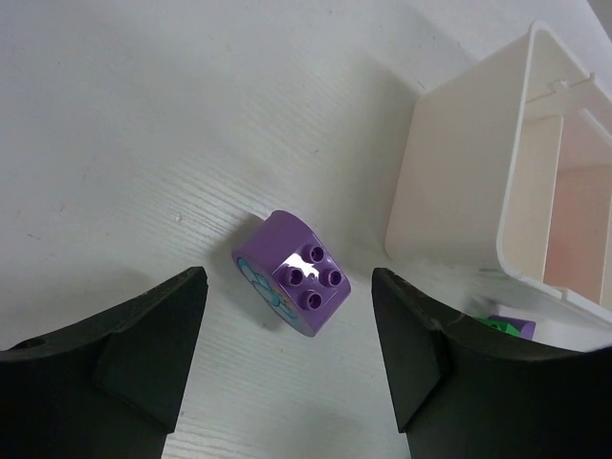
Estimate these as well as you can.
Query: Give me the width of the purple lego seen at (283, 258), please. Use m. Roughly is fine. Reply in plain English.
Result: The real-world width of the purple lego seen at (283, 258) is close to 0.06 metres.
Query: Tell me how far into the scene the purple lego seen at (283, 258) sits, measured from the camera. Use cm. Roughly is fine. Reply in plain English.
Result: Seen from the camera, the purple lego seen at (283, 258) lies at a depth of 17 centimetres.
